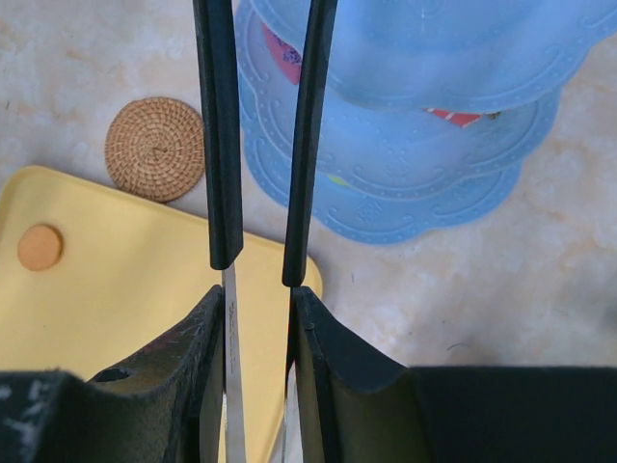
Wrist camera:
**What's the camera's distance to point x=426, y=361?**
36.0 cm

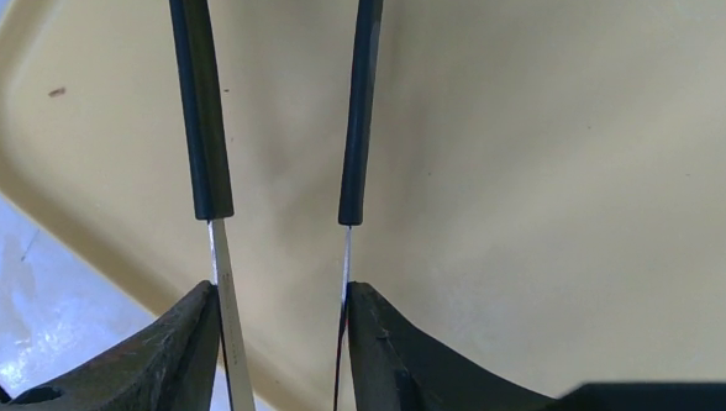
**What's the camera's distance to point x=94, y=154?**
18.4 cm

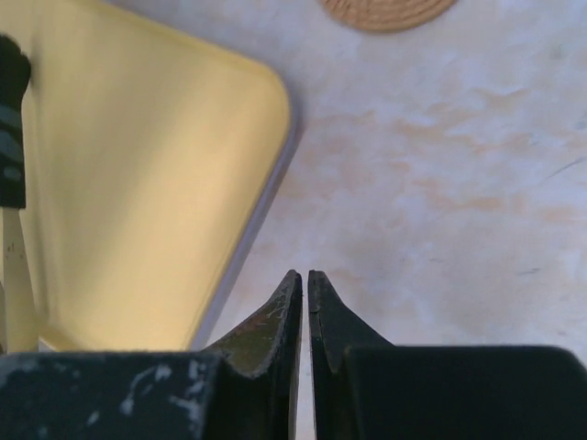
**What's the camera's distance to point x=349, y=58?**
23.4 cm

